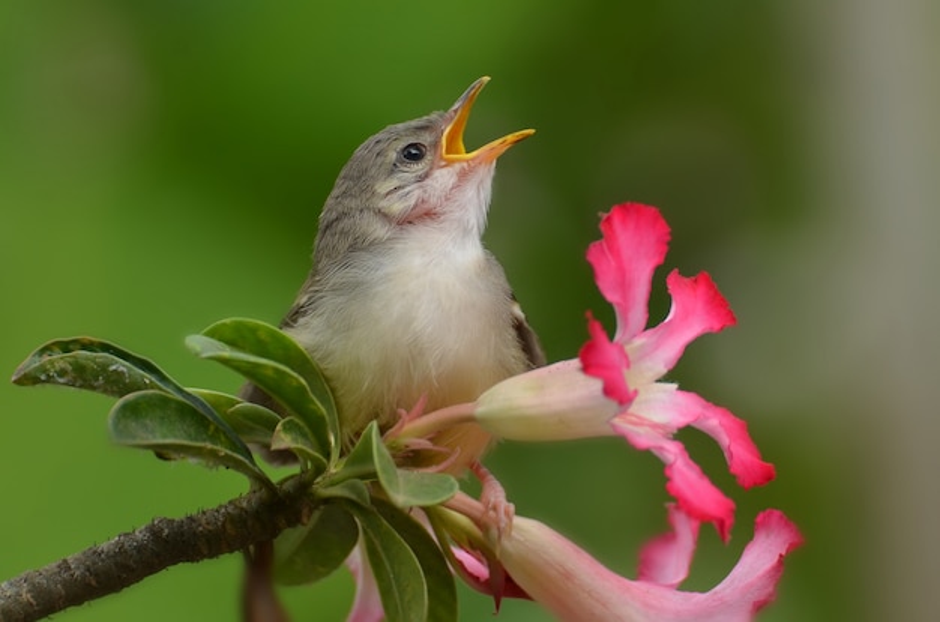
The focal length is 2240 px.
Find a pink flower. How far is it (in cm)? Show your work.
Pixel: (658, 356)
Edges: (613, 209), (724, 537)
Apparent span = √((724 - 613)² + (537 - 209)²) = 346 px
True span ≈ 4.9 cm
Distance = focal length × true span / apparent span = 2240 × 4.9 / 346 = 31.7 cm
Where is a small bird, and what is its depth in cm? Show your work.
Pixel: (412, 281)
Edges: (421, 119), (448, 468)
Apparent span = √((448 - 421)² + (468 - 119)²) = 350 px
True span ≈ 6.1 cm
Distance = focal length × true span / apparent span = 2240 × 6.1 / 350 = 39.0 cm
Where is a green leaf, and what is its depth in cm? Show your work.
Pixel: (110, 376)
Edges: (35, 352), (245, 445)
Apparent span = √((245 - 35)² + (445 - 352)²) = 230 px
True span ≈ 3.4 cm
Distance = focal length × true span / apparent span = 2240 × 3.4 / 230 = 33.1 cm
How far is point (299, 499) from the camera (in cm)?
33.0
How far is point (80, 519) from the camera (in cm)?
57.1
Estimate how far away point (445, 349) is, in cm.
37.2
